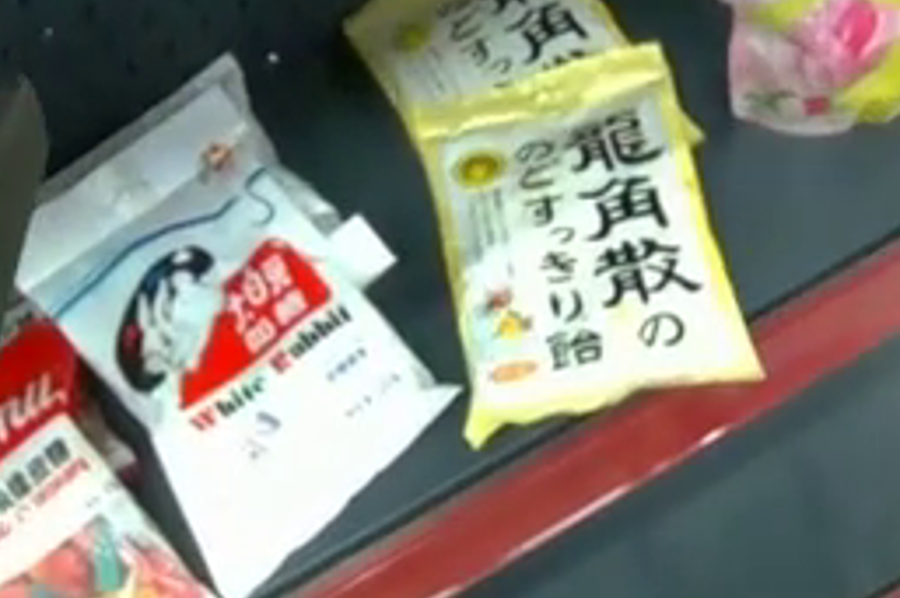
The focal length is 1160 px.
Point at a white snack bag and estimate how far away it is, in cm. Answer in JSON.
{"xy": [187, 278], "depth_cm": 55.9}
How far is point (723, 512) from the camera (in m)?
0.862
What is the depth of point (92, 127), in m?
0.659
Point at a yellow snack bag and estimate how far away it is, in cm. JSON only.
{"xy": [600, 316], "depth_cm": 51.9}
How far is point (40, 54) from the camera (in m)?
0.613
